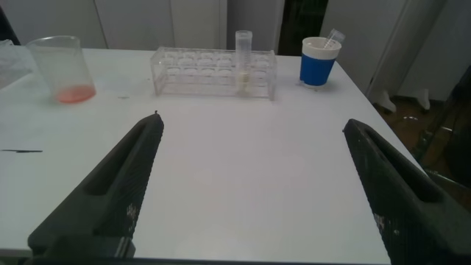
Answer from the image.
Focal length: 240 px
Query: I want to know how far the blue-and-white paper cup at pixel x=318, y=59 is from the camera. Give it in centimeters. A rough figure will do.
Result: 48 centimeters
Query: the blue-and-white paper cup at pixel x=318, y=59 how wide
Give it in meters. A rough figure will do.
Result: 0.06 meters
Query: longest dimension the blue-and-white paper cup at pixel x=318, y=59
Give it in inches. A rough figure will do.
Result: 4 inches
